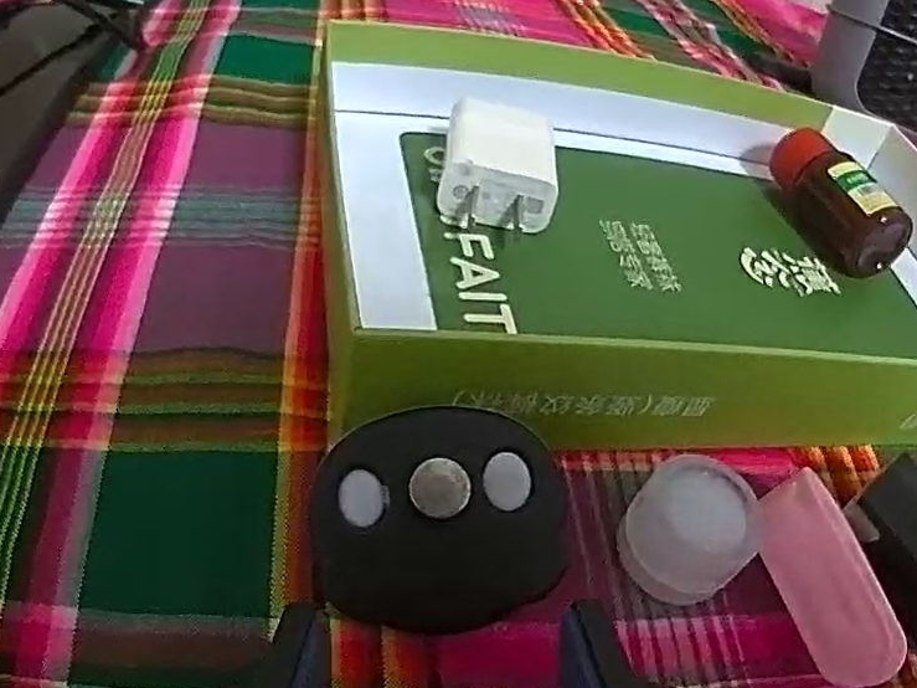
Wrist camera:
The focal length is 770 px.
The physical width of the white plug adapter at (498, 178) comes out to 3 cm.
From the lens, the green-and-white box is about 20 cm away.
